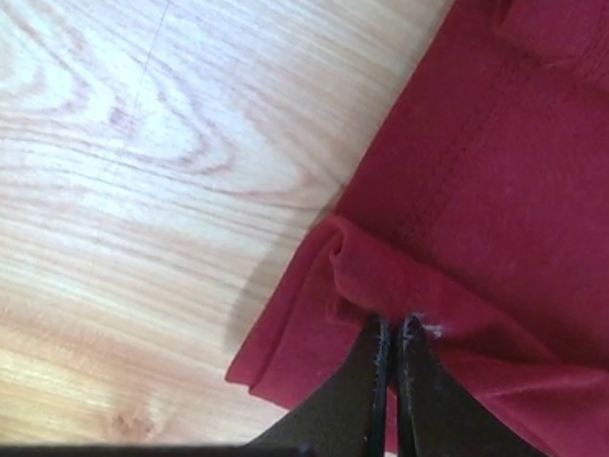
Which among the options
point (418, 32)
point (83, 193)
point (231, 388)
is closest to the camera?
point (418, 32)

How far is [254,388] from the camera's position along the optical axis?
0.18 m

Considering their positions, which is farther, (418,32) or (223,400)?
(223,400)

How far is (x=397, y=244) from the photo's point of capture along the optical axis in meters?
0.16

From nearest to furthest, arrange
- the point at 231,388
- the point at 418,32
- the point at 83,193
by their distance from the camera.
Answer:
the point at 418,32 < the point at 83,193 < the point at 231,388

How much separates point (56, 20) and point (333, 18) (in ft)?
0.20

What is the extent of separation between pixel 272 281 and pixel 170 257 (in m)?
0.03

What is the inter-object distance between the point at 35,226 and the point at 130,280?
2.6cm

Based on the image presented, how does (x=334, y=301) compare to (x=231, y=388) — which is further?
(x=231, y=388)

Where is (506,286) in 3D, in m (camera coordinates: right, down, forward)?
(0.053, 0.015, 0.164)

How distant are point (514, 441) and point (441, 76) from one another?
0.295 ft

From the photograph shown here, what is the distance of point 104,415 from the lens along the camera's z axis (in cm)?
19.6

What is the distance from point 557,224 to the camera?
0.16 metres

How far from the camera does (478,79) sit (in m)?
0.14

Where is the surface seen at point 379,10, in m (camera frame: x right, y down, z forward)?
(0.017, -0.048, 0.141)

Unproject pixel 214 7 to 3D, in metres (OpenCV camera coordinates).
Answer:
(-0.019, -0.048, 0.144)

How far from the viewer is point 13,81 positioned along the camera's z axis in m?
0.15

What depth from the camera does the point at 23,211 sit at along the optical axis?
6.62 inches

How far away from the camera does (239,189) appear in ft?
0.53

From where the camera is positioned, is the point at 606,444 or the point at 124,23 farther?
the point at 606,444

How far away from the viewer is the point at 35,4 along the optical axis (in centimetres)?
14.6

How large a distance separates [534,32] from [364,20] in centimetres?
3.7

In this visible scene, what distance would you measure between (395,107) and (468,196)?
1.12 inches
